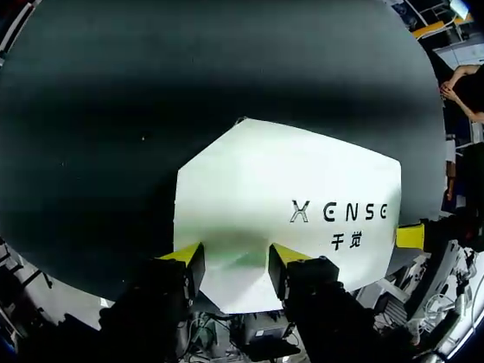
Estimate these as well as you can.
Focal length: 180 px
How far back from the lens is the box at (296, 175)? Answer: 4.8 in
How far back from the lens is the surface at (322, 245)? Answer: 5.0 in
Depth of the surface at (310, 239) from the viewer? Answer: 4.9 in
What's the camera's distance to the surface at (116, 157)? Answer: 5.1 in
